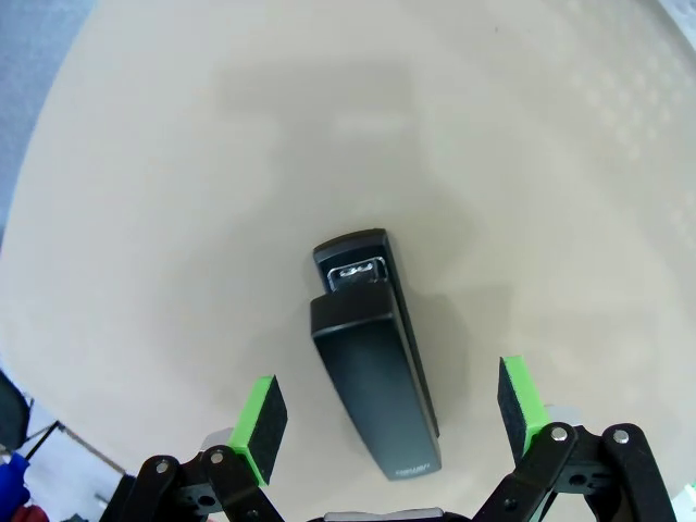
camera depth of the black stapler at pixel (375, 360) (centimeters) = 12.1
point-to-point distance the surface at (209, 378)–the black stapler at pixel (375, 360) (centimeters) = 11.8
depth of the surface at (226, 194) (centimeters) = 16.5
farther object (the surface at (583, 401) | the surface at (507, 208)) = surface at (583, 401)
the surface at (328, 312) camera depth (centimeters) = 12.3
the surface at (65, 51) distance from viewpoint (centimeters) = 14.0
